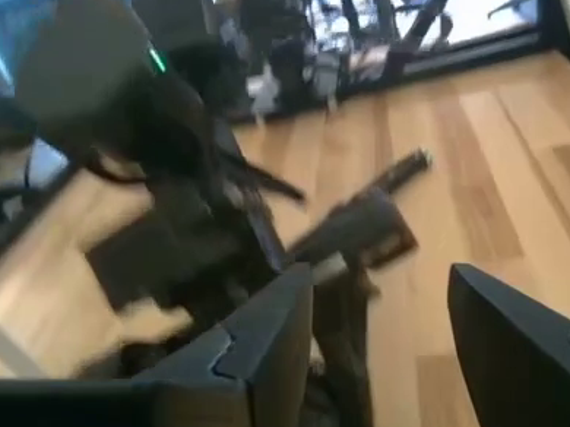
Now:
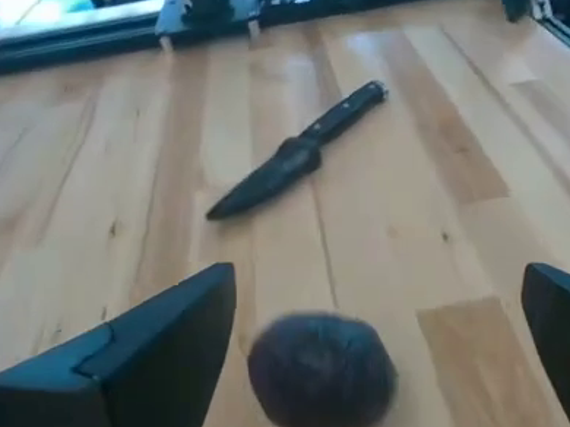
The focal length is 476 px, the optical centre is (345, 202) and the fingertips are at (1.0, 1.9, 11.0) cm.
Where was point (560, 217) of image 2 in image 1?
[566, 277]
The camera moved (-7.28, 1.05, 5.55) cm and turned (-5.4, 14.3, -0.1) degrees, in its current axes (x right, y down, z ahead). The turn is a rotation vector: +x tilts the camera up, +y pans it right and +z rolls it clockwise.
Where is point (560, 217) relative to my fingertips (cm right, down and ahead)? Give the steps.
Same point in image 1: (566, 277)
Lens distortion: small
Corrected for the turn = (566, 277) rotated by (5.4, -14.3, 0.1) degrees = (433, 228)
Shift in x = 433 − 560 = -127 px
Pixels from centre = 433 − 345 = 88 px
Depth = (focal length × move right − pixels from centre × move ahead) ÷ shift = (476 × (-7.28) − 88 × 5.55) ÷ (-127) = (-3465.28 − 488.4) ÷ (-127) = -3953.68 ÷ (-127) = 31.1 cm
Right of the camera = (x − centre x) × depth ÷ focal length = (560 − 345) × 31.1 ÷ 476 = 14.0 cm
Down from the camera = (y − centre y) × depth ÷ focal length = (217 − 202) × 31.1 ÷ 476 = 1.0 cm
From the fingertips = (right, down, depth) − fingertips = (14.0, 1.0, 31.1) − (1.0, 1.9, 11.0) = (13.0, -0.9, 20.1) cm
Between the fingers? no
